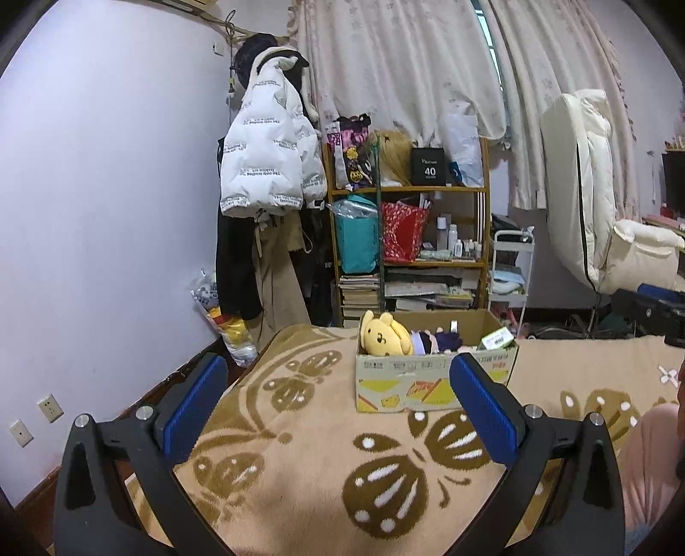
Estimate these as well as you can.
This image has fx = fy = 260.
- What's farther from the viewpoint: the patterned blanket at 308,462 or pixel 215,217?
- Pixel 215,217.
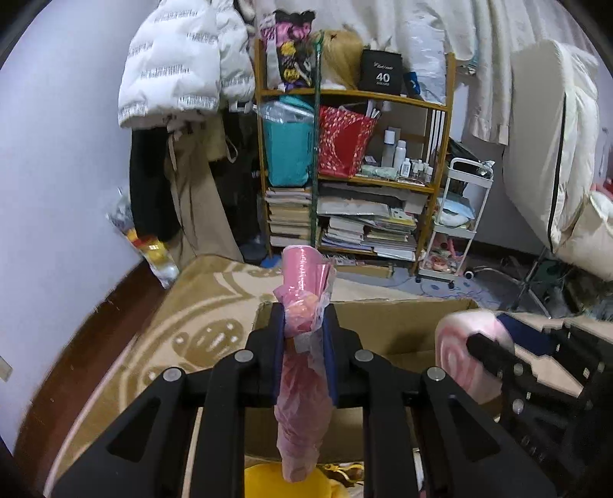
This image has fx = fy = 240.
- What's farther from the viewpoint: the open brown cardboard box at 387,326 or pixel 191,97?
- Pixel 191,97.
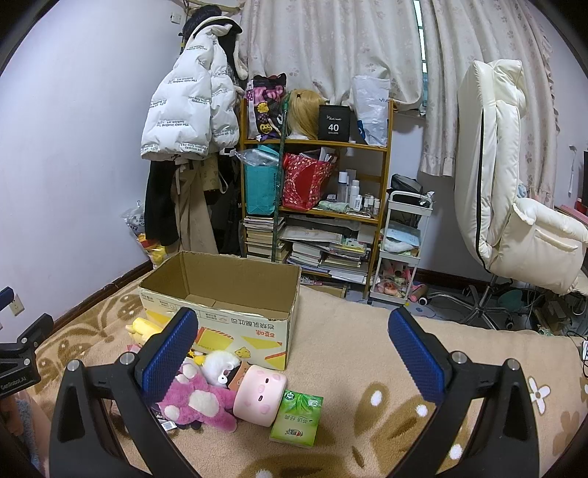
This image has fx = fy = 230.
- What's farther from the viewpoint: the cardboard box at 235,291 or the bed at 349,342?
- The cardboard box.
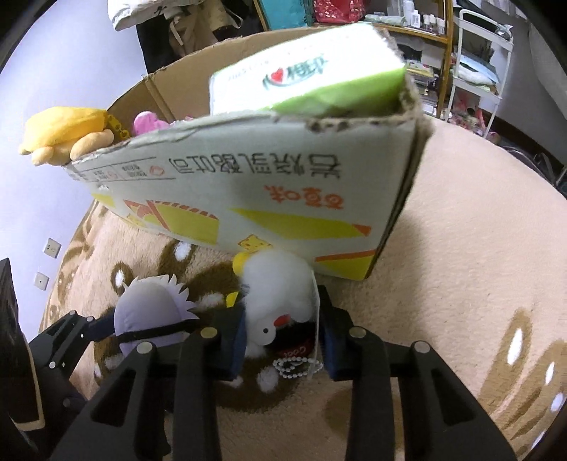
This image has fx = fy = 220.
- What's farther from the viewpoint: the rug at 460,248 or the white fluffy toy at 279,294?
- The rug.
